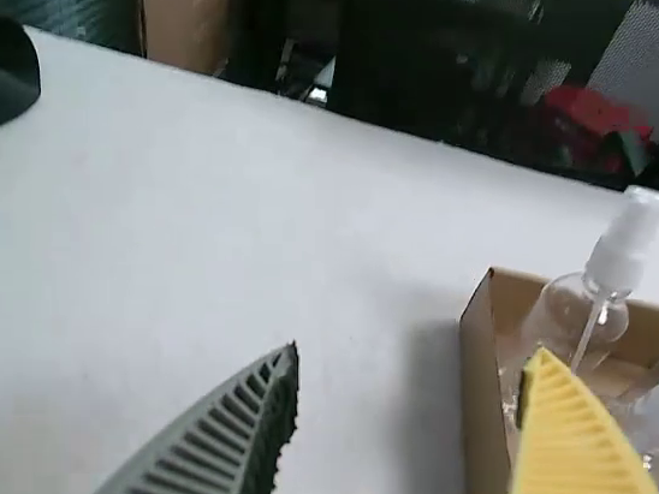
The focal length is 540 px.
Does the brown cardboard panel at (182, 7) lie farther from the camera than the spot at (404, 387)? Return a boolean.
true
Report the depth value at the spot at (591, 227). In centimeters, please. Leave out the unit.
47.4
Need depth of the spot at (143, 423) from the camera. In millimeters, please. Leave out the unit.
285
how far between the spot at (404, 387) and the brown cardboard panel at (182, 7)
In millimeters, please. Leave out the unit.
1190
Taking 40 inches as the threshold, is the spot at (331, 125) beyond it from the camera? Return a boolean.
false
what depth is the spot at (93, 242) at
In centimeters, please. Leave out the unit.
36.6
